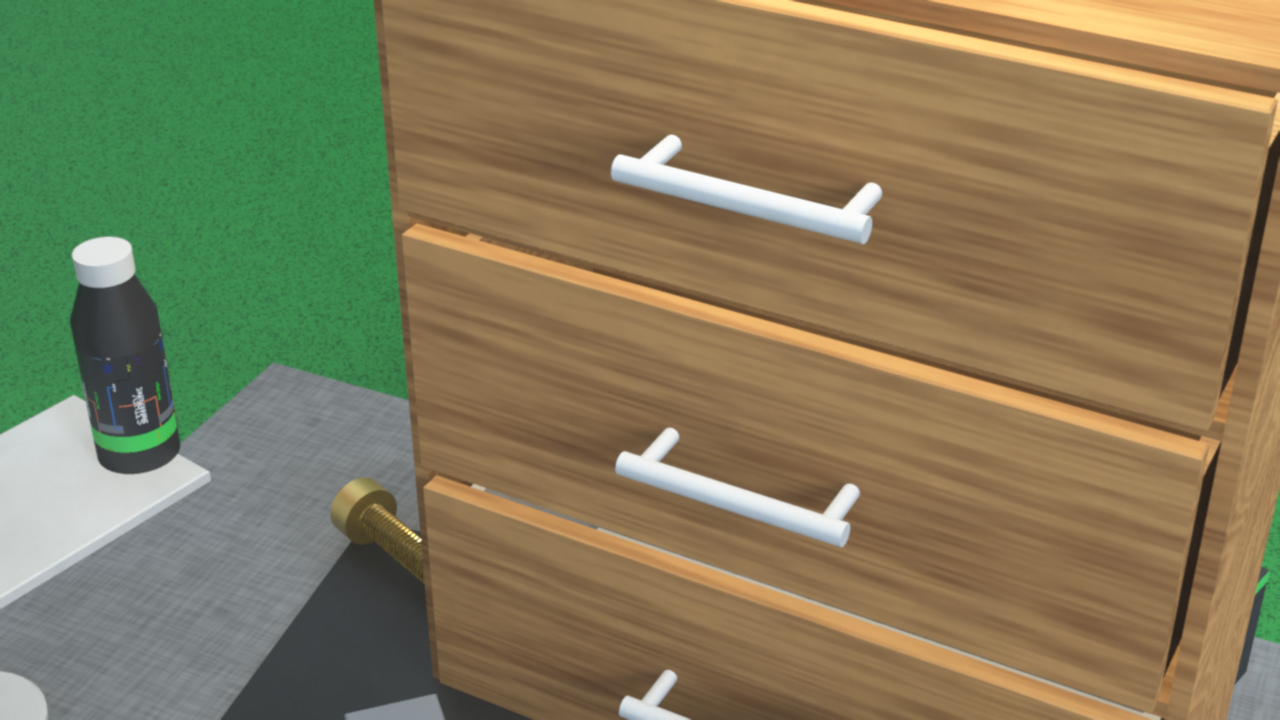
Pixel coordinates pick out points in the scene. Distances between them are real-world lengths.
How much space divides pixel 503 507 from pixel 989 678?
0.262 meters

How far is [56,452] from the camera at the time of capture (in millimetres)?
1049

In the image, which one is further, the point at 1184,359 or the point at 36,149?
the point at 36,149

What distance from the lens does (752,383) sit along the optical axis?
83.6 centimetres

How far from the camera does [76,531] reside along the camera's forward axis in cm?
99.0

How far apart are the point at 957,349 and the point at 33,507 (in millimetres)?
518

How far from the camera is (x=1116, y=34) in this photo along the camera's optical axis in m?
0.689

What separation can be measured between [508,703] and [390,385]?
4.945 feet

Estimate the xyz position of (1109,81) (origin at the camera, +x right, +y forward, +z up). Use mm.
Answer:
(170, 684, 101)

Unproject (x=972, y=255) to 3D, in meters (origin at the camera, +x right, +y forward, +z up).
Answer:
(0.132, 0.748, 0.041)

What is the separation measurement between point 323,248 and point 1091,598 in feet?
7.012

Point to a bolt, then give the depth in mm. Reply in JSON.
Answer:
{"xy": [376, 522], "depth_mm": 1151}

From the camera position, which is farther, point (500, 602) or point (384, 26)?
point (500, 602)

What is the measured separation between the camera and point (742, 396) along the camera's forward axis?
843 mm

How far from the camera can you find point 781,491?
860 millimetres

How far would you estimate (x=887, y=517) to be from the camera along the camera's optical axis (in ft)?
2.745

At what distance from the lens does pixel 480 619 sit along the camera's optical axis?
1.010 metres

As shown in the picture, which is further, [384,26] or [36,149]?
[36,149]
